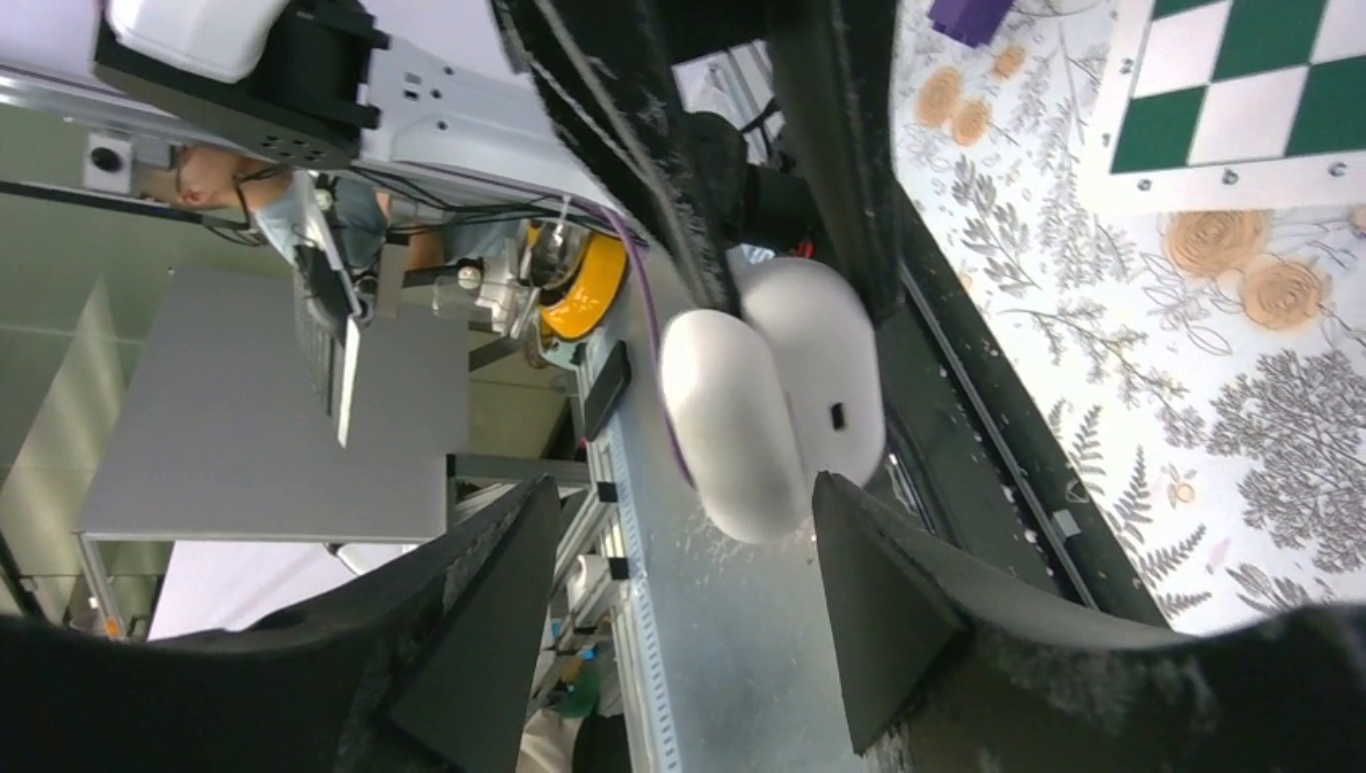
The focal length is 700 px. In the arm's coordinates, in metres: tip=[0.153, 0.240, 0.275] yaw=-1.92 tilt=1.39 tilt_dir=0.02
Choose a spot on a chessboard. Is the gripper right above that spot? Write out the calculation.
Chessboard: at (1226, 129)
Going straight down, the gripper lands at: (711, 481)
Gap right in the image ≈ 0.007 m
Gap up in the image ≈ 0.173 m
Image right, in the arm's axes = (cos(yaw), sin(yaw)) = (cos(-1.92), sin(-1.92)) = (-0.342, -0.940)
Image up, in the arm's axes = (-sin(yaw), cos(yaw)) = (0.940, -0.342)
Move = gap right × image right + gap up × image up = 0.007 × (-0.342, -0.940) + 0.173 × (0.940, -0.342) = (0.160, -0.066) m
Goal = tip + move = (0.153, 0.240) + (0.160, -0.066) = (0.313, 0.174) m
Distance to move = √(0.160² + (-0.066)²) = 0.173 m
Lined up (within 0.02 m)? 0.173 ≥ 0.02, so no
